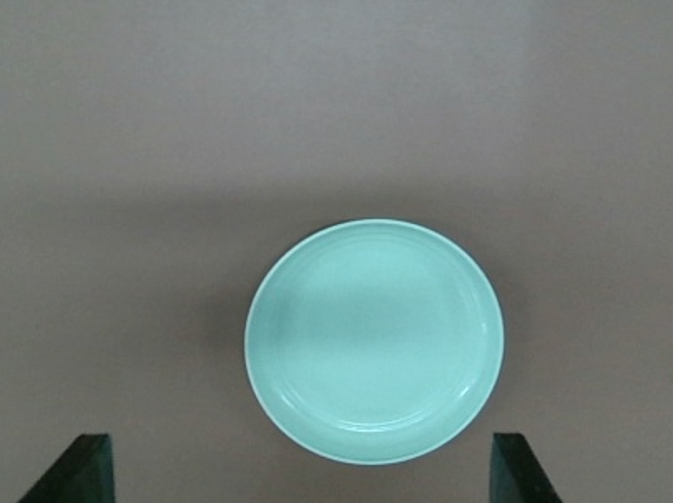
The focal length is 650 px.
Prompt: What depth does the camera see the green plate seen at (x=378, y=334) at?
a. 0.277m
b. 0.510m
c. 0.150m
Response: b.

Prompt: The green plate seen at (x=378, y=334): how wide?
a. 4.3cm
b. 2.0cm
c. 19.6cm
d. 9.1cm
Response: c.

